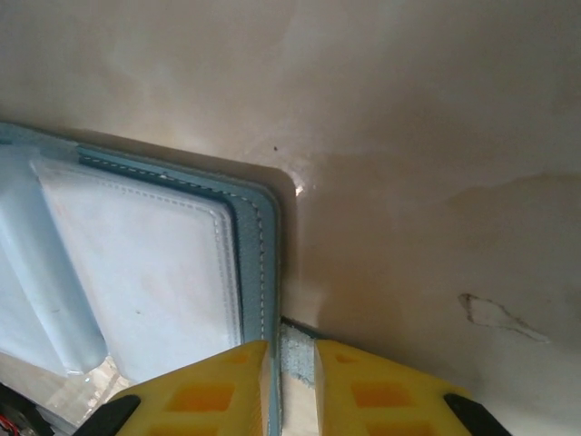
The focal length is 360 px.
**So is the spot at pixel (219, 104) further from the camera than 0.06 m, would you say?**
Yes.

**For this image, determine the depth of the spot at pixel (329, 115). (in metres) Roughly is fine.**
0.06 m or so.

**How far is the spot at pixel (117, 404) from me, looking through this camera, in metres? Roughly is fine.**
0.06 m from the camera.

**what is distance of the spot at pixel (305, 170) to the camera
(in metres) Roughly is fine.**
The spot at pixel (305, 170) sits about 0.07 m away.

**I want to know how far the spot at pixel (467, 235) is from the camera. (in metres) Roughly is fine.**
The spot at pixel (467, 235) sits about 0.06 m away.

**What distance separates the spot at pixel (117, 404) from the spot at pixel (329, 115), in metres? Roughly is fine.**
Straight line: 0.06 m.

